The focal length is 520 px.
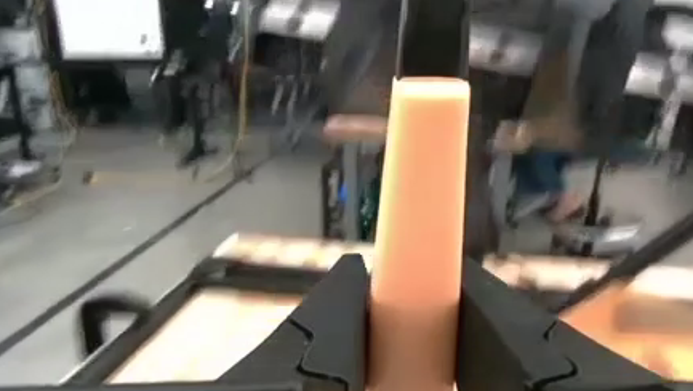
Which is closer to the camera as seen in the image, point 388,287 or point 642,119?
point 388,287

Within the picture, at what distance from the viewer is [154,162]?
15.024ft

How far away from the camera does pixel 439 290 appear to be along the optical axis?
0.085m

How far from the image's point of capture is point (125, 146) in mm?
5019

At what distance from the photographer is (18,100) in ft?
12.669

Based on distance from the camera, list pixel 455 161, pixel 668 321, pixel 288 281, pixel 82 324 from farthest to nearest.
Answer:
pixel 288 281 > pixel 82 324 > pixel 668 321 > pixel 455 161

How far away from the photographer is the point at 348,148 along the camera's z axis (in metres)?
2.081

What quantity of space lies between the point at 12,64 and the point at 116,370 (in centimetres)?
391.2

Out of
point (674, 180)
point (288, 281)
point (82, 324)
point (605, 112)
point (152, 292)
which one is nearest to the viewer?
point (605, 112)

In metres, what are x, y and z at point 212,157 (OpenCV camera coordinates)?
(-1.196, -0.337, 4.645)

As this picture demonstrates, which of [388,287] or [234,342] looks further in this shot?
[234,342]

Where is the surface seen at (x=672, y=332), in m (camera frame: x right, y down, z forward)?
(0.364, 0.152, 0.565)

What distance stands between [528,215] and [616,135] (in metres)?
2.698

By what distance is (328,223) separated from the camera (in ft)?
9.042

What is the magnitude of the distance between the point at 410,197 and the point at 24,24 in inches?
175.33

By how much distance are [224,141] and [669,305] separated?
467.9 centimetres

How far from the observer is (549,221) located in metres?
2.665

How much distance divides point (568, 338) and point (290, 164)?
14.931ft

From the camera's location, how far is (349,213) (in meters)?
2.152

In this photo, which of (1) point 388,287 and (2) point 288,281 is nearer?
(1) point 388,287

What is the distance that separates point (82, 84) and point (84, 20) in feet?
2.283

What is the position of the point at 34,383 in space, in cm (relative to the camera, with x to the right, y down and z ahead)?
(-110.3, 66.5, 185.0)

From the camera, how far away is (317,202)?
3.547m
